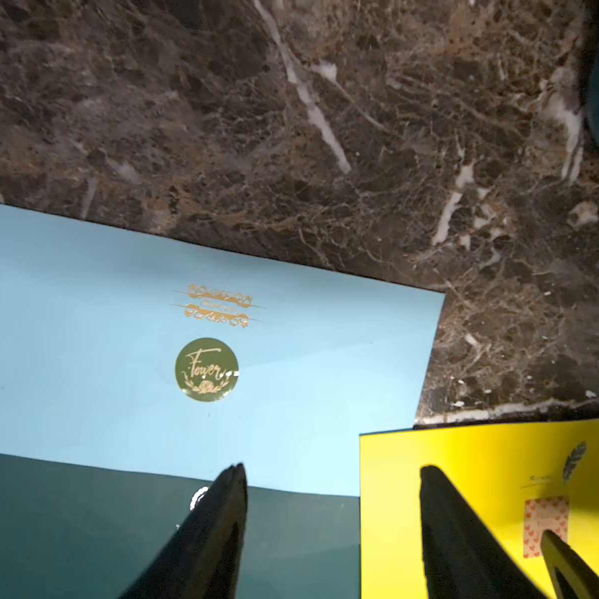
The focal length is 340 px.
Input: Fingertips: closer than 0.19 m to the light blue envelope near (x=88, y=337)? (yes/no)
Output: yes
